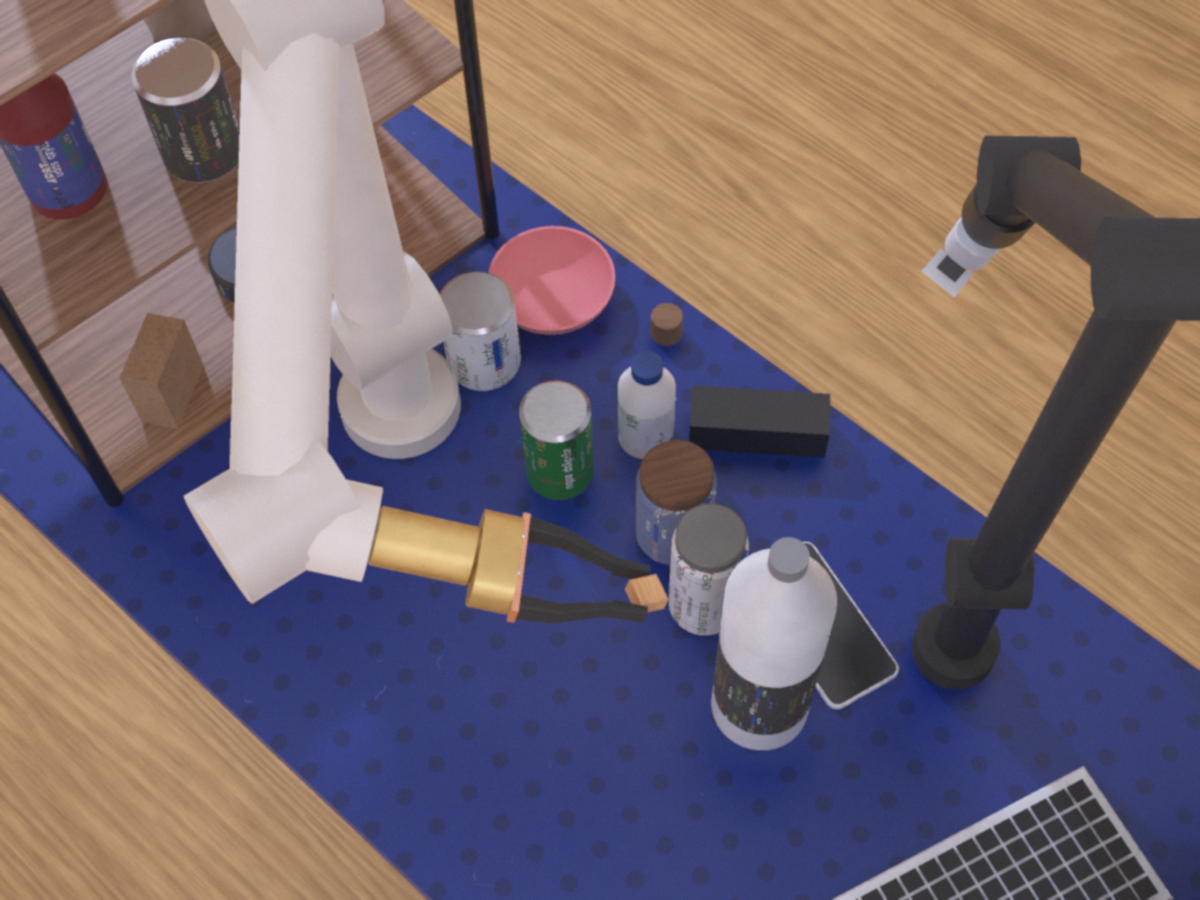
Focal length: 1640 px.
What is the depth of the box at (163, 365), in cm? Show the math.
Real size ≈ 11.2 cm
Edge pixels: (142, 420), (182, 319)
Size in pixels = √((182 − 142)² + (420 − 319)²) = 109 px
Distance from the camera = focal length × real size / size in pixels = 1640 × 11.2 / 109 = 168.5 cm
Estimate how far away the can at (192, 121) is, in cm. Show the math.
Real size ≈ 12.5 cm
Edge pixels: (165, 40), (212, 180)
Size in pixels = √((212 − 165)² + (180 − 40)²) = 148 px
Distance from the camera = focal length × real size / size in pixels = 1640 × 12.5 / 148 = 138.5 cm
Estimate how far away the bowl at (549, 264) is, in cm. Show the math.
Real size ≈ 11.9 cm
Edge pixels: (531, 230), (582, 326)
Size in pixels = √((582 − 531)² + (326 − 230)²) = 109 px
Distance from the camera = focal length × real size / size in pixels = 1640 × 11.9 / 109 = 179.0 cm
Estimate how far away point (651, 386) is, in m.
1.515
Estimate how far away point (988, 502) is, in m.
2.632
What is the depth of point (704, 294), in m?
2.839
